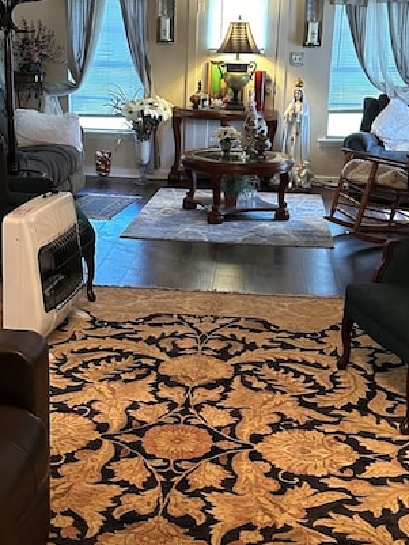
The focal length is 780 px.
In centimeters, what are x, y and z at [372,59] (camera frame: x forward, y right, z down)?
(793, 172, -218)

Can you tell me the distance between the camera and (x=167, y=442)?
2.88m

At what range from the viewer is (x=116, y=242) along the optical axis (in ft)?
18.3

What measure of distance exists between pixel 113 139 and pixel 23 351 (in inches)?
251

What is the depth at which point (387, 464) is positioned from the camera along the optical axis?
2.80m

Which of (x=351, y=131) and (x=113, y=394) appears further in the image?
(x=351, y=131)

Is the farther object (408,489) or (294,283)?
(294,283)

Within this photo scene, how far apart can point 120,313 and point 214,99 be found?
4.25 m

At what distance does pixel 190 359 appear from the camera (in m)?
3.60

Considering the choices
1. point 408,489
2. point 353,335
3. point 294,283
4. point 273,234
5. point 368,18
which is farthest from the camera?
point 368,18

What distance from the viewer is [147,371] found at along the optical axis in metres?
3.46

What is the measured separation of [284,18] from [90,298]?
4722 millimetres

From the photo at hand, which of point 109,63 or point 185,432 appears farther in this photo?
point 109,63

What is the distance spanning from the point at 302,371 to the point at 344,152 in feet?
14.2

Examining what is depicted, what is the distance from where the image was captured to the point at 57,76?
26.5 ft

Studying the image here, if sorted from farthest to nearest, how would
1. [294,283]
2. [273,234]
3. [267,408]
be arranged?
[273,234] > [294,283] > [267,408]

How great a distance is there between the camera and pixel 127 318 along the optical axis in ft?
13.4

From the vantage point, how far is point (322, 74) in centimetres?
803

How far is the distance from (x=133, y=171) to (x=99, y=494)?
6029 mm

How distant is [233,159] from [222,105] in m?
1.73

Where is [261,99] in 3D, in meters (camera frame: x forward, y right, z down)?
(7.96, 0.58, -1.78)

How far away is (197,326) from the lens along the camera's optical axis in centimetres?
402

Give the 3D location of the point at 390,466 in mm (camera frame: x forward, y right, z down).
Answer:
(2782, 655, 683)
